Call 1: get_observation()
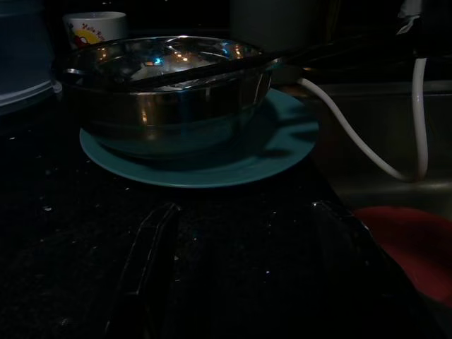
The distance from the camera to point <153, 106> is 16.7 centimetres.
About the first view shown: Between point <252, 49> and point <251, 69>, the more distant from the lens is point <252, 49>.
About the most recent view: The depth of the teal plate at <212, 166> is 22.4 centimetres.
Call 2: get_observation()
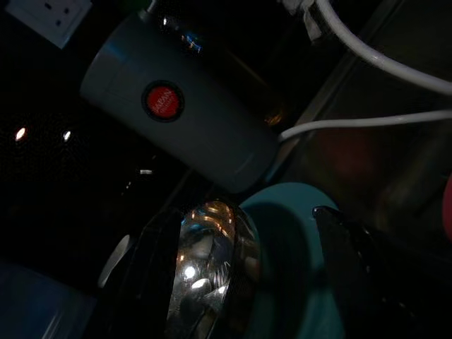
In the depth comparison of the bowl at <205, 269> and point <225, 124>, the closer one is the bowl at <205, 269>.
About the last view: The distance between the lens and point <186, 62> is 33.5 centimetres.
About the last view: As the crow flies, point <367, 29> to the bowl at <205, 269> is 38.9 centimetres.
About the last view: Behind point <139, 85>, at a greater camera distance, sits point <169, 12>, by 5.4 centimetres.
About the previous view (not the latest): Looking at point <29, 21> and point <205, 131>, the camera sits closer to point <205, 131>.
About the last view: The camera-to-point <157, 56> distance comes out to 31.6 centimetres.
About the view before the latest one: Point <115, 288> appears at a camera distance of 6.9 centimetres.
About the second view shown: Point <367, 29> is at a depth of 40.6 centimetres.
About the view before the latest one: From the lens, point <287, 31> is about 36.5 centimetres away.
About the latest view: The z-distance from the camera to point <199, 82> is 33.8 centimetres.
